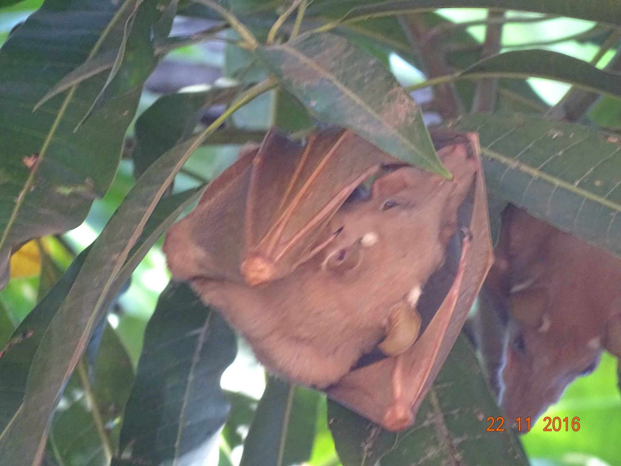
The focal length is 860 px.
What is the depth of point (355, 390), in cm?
31.3
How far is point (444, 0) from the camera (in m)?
0.36
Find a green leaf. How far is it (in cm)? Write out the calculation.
Position in the image: (352, 94)
Edge pixels: (259, 47), (447, 172)
Span in pixels = sqrt((447 - 259)**2 + (172 - 47)**2) = 226 px
True span ~ 7.5 cm
Depth = focal length * true span / span in pixels = 860 * 7.5 / 226 = 28.5 cm
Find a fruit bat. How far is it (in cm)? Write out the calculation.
Position in the image: (342, 263)
Edge pixels: (183, 218), (471, 298)
Span in pixels = sqrt((471 - 183)**2 + (298 - 218)**2) = 299 px
True span ~ 10.7 cm
Depth = focal length * true span / span in pixels = 860 * 10.7 / 299 = 30.8 cm
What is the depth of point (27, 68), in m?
0.36
